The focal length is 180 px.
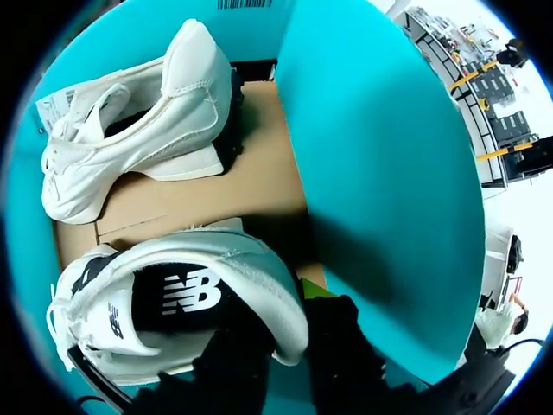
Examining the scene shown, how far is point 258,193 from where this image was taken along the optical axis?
165 mm

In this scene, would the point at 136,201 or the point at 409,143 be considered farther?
the point at 136,201

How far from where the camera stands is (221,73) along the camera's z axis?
75mm

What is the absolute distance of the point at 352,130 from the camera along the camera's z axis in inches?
3.29

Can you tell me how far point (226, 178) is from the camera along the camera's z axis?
16.0cm

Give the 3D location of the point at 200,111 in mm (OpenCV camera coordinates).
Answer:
(-51, -59, 84)

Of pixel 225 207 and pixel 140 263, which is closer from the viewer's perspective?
pixel 140 263

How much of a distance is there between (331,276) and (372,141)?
123 millimetres

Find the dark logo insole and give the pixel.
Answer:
[173, 303]

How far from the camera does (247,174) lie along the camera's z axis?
164mm

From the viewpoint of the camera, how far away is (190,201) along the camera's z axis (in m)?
0.15

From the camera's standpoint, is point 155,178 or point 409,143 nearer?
point 409,143

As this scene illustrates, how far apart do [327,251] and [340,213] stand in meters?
0.04

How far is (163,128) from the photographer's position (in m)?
0.08

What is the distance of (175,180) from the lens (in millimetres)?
145

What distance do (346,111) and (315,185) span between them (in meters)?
0.07

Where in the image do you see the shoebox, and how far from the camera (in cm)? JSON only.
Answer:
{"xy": [381, 173], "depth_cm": 7.3}

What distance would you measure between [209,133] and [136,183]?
112 mm

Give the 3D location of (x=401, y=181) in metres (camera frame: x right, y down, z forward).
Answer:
(0.046, -0.013, 0.063)
